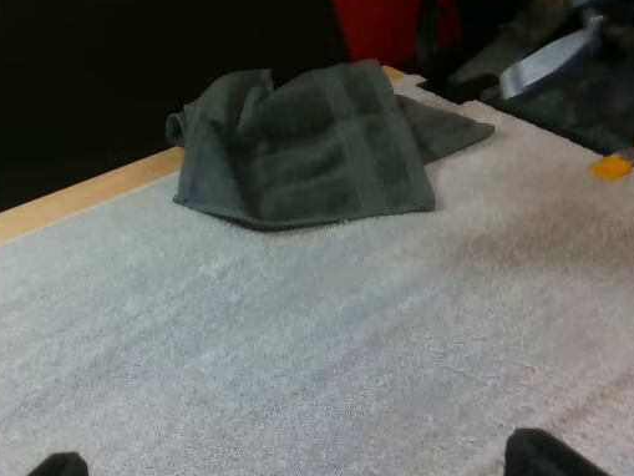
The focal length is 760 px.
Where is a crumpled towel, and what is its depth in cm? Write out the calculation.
Position in the image: (313, 148)
Opposite edges: (183, 157), (492, 131)
Span in pixels = sqrt((492 - 183)**2 + (157 - 131)**2) = 310 px
Physical span ~ 31.8 cm
Depth = focal length * physical span / span in pixels = 760 * 31.8 / 310 = 78.0 cm
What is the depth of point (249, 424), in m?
0.50
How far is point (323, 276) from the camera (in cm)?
61.7
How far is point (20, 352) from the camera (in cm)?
50.2
